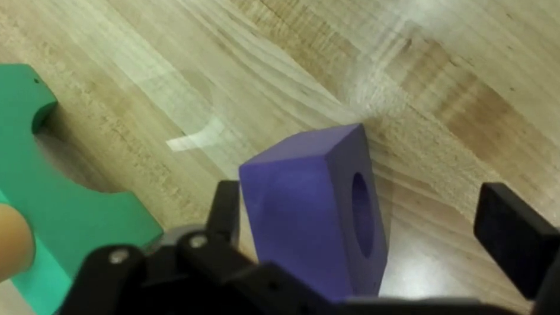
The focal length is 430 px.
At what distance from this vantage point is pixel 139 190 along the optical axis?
0.946 feet

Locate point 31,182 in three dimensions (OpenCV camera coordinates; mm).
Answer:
(-136, 14, 239)

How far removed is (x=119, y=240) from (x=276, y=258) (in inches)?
4.98

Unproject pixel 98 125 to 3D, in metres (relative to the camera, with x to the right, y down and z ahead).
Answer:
(-0.121, -0.021, 0.289)

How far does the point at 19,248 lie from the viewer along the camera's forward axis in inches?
8.39

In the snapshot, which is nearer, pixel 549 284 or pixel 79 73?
pixel 549 284

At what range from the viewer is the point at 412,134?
218 mm

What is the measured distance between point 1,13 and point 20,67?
44 millimetres

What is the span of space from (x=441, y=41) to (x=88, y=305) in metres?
0.184

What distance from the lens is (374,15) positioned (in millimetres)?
213

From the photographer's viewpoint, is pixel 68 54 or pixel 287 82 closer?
pixel 287 82

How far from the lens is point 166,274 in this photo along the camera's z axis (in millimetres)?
110

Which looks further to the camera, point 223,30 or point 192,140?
point 192,140

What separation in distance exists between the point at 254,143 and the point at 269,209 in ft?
0.293

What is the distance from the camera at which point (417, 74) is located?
0.211 meters

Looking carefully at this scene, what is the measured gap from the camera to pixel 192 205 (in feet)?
0.904

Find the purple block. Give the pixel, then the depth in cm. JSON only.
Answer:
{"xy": [290, 215], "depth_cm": 16.4}

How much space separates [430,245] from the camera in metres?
0.226
